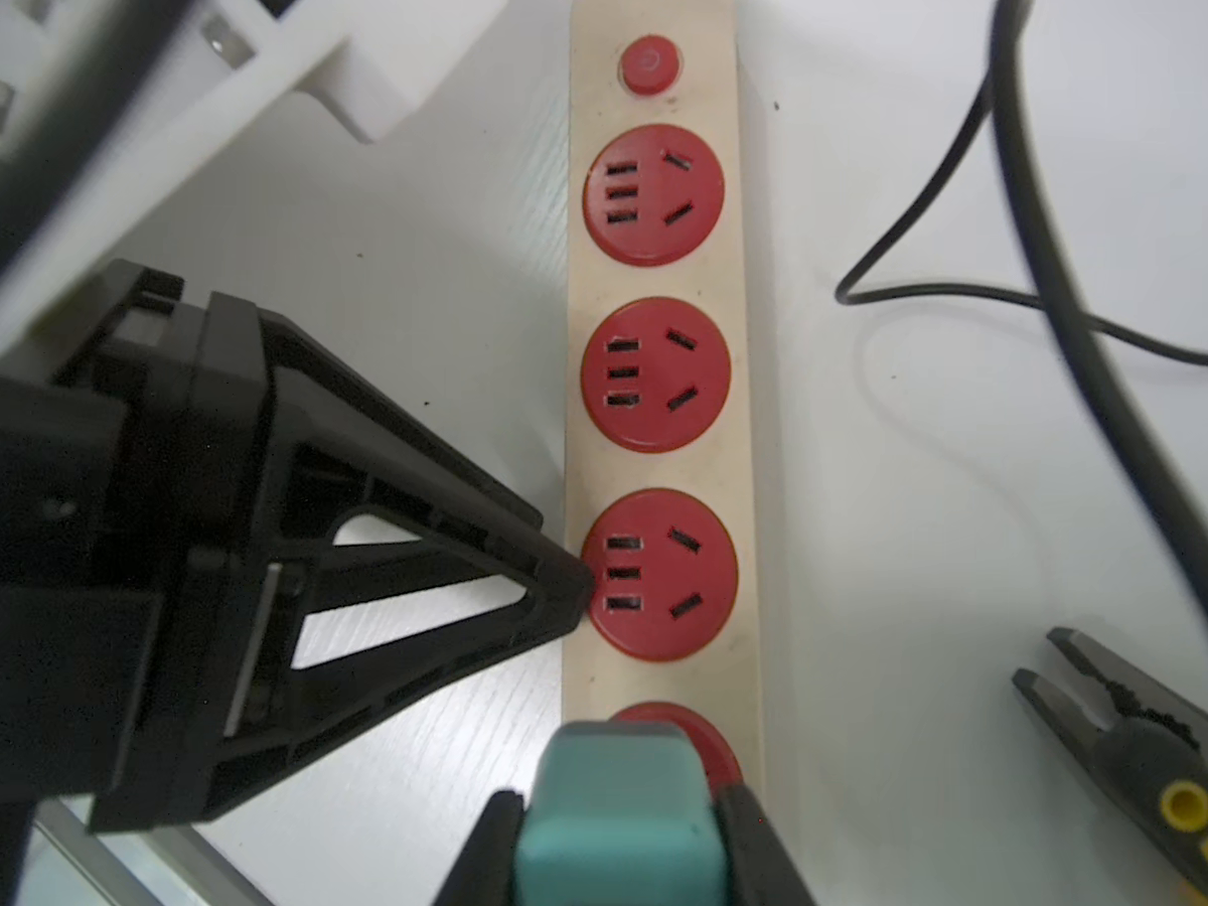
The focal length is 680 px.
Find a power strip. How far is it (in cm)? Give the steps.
Position in the image: (650, 468)
Edges: (567, 378), (749, 371)
Size in the image = √((749 − 567)² + (378 − 371)²) = 182 px
Actual size ≈ 4.6 cm
Depth = focal length × actual size ÷ size in the image = 680 × 4.6 ÷ 182 = 17.2 cm
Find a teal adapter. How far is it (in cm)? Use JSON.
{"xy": [613, 861], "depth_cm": 7.1}
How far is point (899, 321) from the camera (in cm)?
19.1
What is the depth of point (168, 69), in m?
0.089
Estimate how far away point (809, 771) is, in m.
0.174
